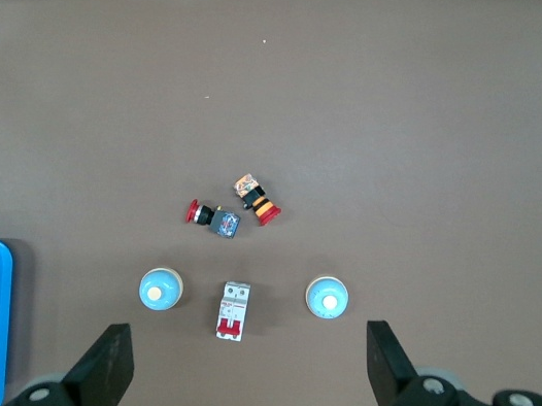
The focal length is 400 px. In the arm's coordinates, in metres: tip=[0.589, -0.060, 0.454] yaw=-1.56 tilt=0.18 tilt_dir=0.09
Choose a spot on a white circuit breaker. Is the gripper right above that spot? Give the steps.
White circuit breaker: at (235, 296)
Where the gripper would land: (270, 240)
Gap right in the image ≈ -0.050 m
Gap up in the image ≈ -0.075 m
Image right, in the arm's axes = (cos(yaw), sin(yaw)) = (cos(-1.56), sin(-1.56)) = (0.011, -1.000)
Image up, in the arm's axes = (-sin(yaw), cos(yaw)) = (1.000, 0.011)
Move = gap right × image right + gap up × image up = -0.050 × (0.011, -1.000) + (-0.075) × (1.000, 0.011) = (-0.076, 0.049) m
Goal = tip + move = (0.589, -0.060) + (-0.076, 0.049) = (0.513, -0.011) m
Length of the move = √((-0.076)² + 0.049²) = 0.090 m
Lined up (within 0.02 m)? 0.090 ≥ 0.02, so no
